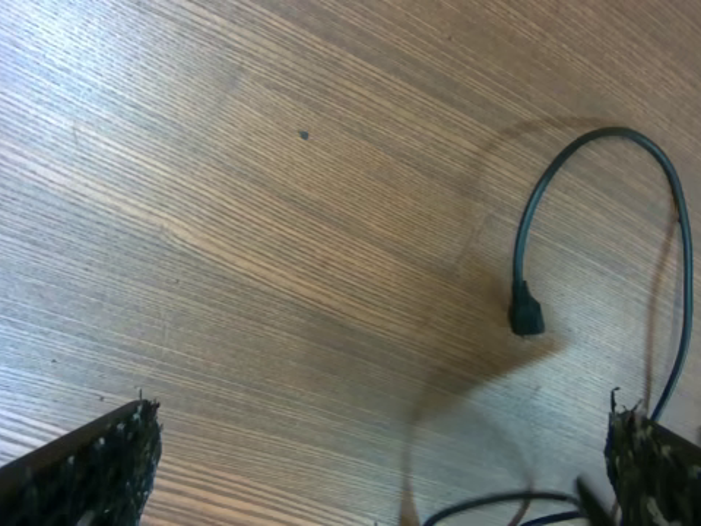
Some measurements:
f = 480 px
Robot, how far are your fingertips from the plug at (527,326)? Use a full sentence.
Measured from the fingertips, the plug at (527,326) is 24.6 cm away.
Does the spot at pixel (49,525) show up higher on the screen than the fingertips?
No.
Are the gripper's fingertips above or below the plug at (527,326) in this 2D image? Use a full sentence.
The gripper's fingertips appear below the plug at (527,326) in the 2D image.
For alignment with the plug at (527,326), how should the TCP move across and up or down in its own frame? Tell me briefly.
You'd move 9.4 cm right and 10.8 cm down.
